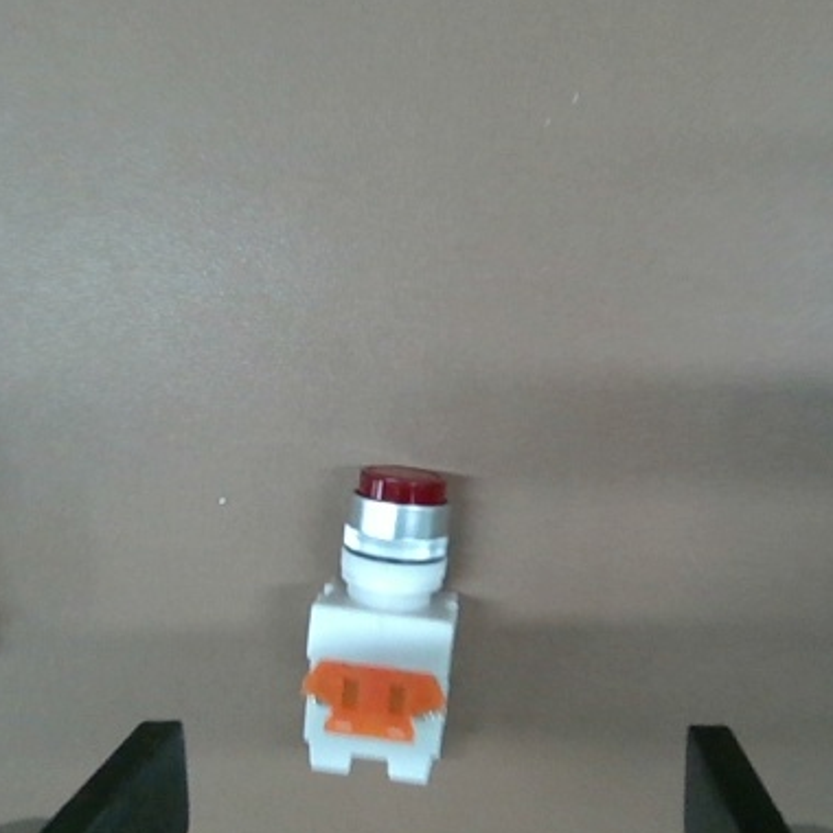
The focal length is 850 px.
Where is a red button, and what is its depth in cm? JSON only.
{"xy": [397, 485], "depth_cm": 22.0}
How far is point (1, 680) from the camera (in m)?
0.246
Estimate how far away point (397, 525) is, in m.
0.219
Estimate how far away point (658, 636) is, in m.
0.250
